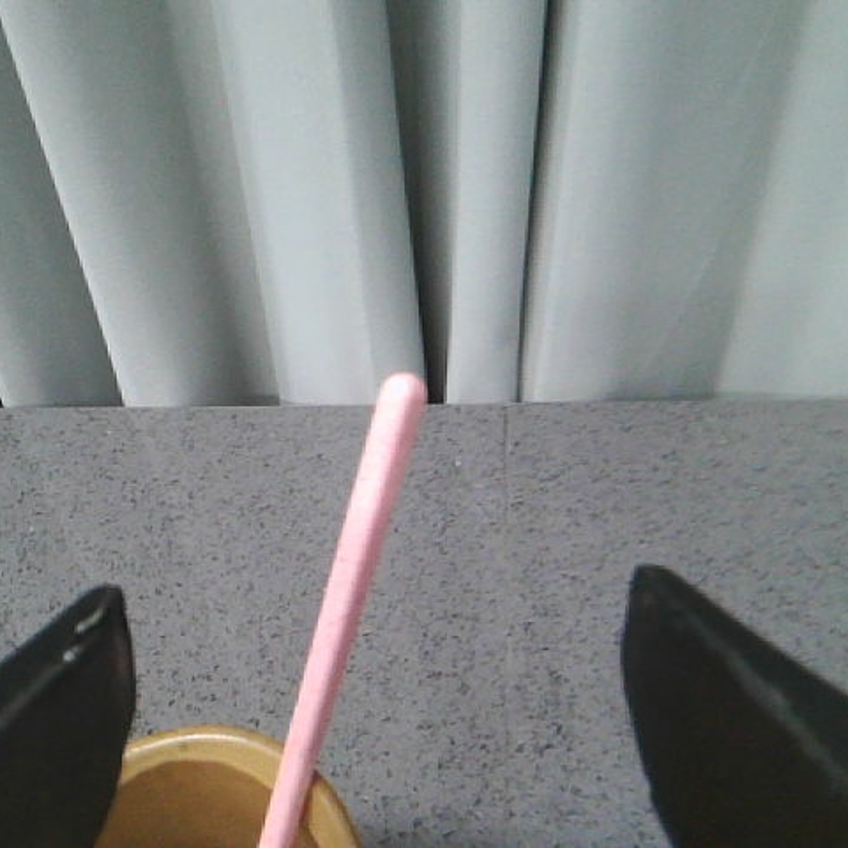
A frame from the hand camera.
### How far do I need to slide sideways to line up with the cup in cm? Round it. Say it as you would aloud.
Four centimetres left

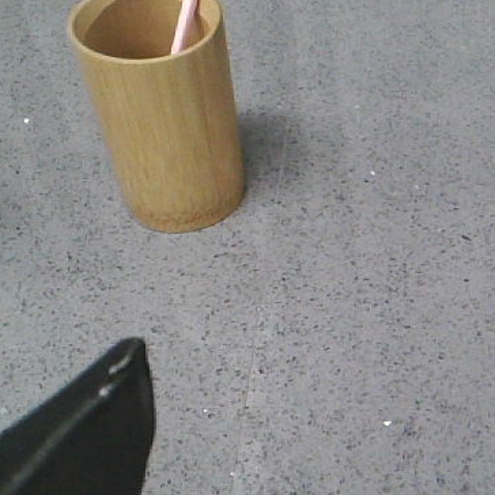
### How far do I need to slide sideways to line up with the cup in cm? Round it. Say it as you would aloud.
Nine centimetres left

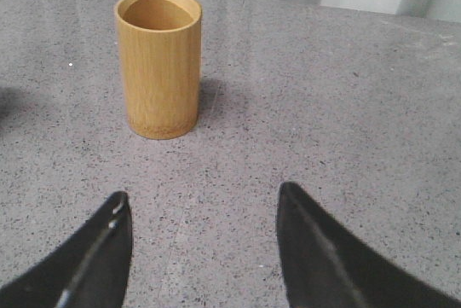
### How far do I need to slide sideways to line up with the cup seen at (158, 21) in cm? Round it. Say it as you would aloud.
Five centimetres left

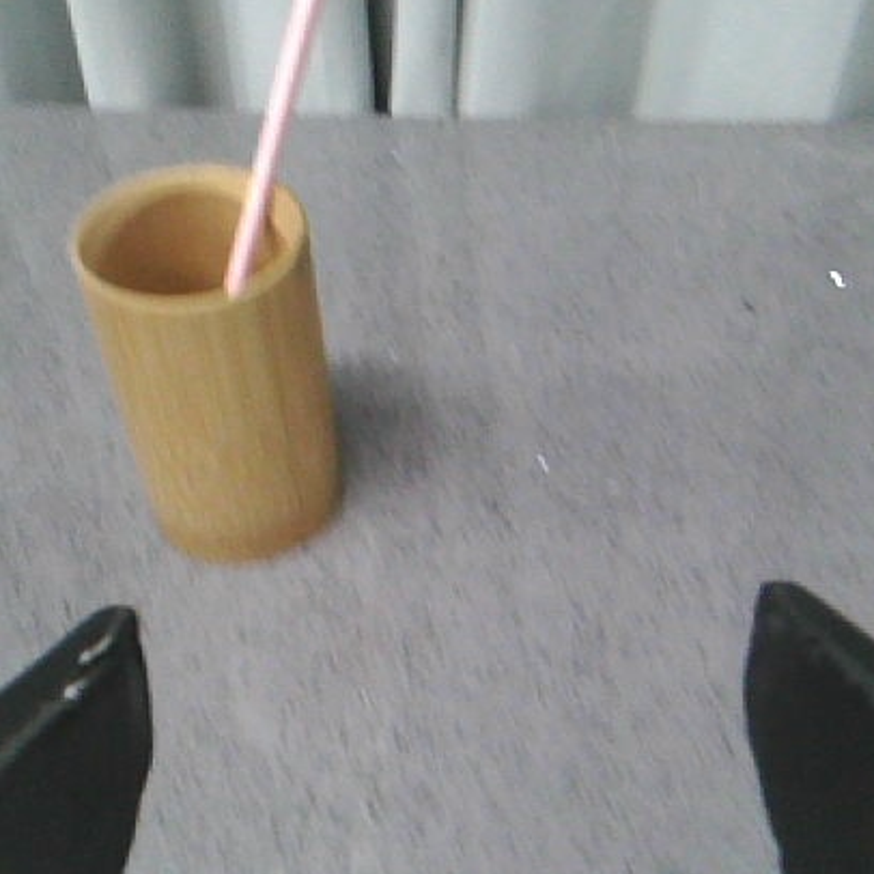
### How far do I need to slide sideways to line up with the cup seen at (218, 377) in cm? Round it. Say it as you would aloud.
Eight centimetres left

